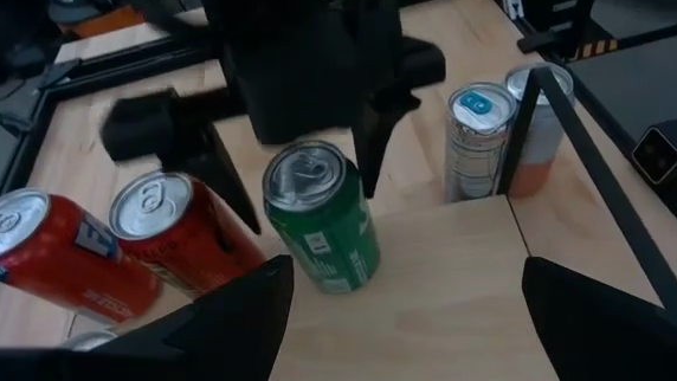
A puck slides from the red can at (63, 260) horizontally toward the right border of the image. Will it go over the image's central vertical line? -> Yes
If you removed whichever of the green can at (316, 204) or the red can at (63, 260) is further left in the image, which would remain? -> The green can
